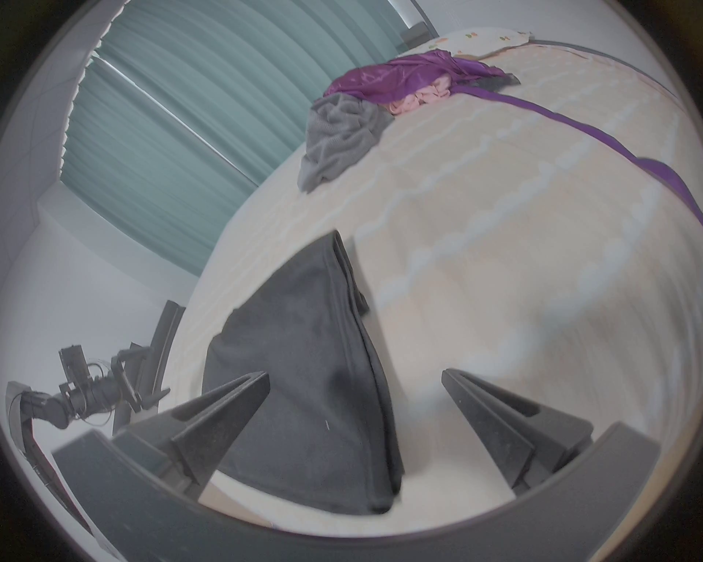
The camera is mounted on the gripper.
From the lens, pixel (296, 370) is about 14 cm away.
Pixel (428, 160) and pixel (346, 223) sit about 12 cm from each other.
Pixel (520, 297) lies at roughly 8 cm from the camera.
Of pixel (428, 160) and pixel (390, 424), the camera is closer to pixel (390, 424).
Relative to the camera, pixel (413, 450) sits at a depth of 8 cm.
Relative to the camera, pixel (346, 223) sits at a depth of 22 cm.
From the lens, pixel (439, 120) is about 21 cm away.
